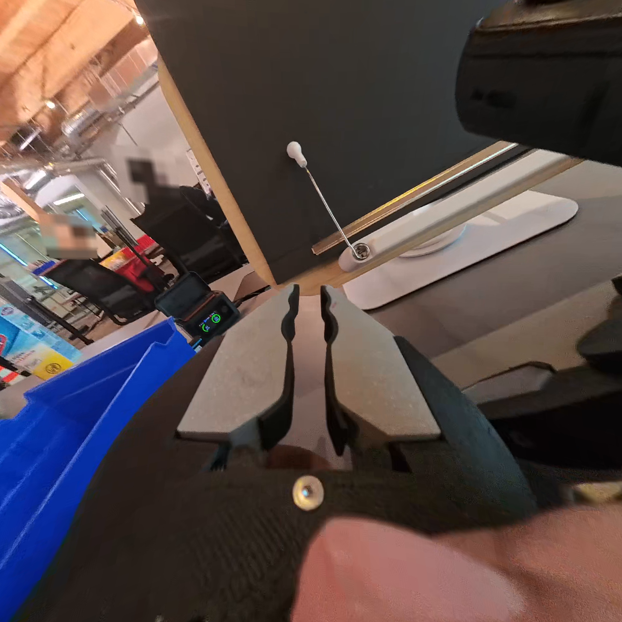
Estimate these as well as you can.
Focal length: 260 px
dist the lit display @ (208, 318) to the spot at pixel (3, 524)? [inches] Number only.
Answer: 10.2
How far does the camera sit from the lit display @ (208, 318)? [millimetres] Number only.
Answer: 374
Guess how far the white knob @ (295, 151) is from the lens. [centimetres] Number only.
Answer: 18.0
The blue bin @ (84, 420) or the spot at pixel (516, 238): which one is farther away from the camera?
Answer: blue bin @ (84, 420)
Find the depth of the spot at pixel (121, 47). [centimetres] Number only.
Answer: 437.1
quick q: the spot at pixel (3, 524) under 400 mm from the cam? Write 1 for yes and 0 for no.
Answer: 1
